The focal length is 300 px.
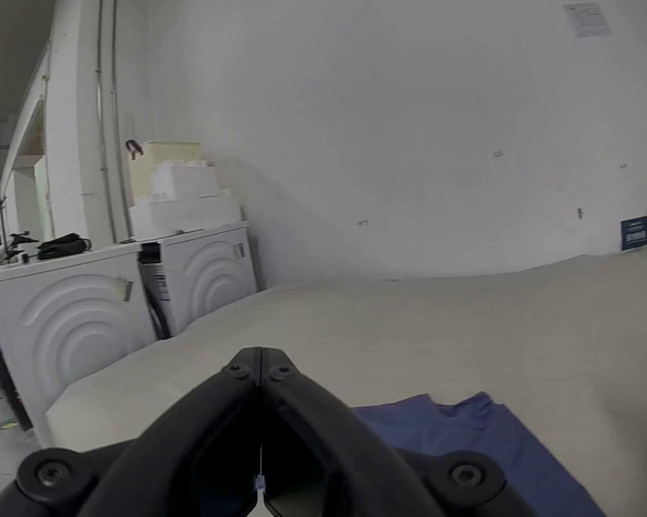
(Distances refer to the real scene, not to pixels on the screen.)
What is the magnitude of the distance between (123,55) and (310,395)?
2.60 m

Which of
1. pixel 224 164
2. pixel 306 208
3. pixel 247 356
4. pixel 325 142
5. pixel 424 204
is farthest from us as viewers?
pixel 224 164

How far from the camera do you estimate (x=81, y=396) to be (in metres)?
0.54

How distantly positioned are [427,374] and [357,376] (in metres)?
0.14

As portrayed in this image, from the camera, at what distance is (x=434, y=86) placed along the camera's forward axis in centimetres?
109.6

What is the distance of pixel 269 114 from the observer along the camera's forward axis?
1.45 metres

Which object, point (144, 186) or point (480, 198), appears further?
point (144, 186)

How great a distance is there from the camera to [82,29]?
47.18 inches

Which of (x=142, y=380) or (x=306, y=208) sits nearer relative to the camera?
(x=142, y=380)

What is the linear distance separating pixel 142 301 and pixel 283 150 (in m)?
1.01

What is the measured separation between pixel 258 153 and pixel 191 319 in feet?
3.09

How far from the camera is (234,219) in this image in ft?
4.98

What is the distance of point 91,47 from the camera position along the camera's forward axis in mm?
1300

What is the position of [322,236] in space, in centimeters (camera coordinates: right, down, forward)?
(-0.2, -11.0, 148.6)

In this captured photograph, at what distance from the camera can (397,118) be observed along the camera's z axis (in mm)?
1200

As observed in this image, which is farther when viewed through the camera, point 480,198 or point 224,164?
point 224,164

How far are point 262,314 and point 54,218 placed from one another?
2056mm

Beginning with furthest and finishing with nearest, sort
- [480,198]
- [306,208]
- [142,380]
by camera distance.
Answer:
[306,208] > [480,198] > [142,380]

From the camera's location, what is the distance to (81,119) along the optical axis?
4.384 feet

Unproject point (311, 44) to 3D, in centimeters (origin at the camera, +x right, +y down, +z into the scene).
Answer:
(-1.5, -106.7, 125.0)

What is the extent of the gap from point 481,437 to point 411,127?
1163 millimetres

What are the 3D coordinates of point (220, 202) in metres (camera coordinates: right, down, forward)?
(-0.514, -0.279, 1.429)

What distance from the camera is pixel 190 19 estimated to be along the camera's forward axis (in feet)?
4.95
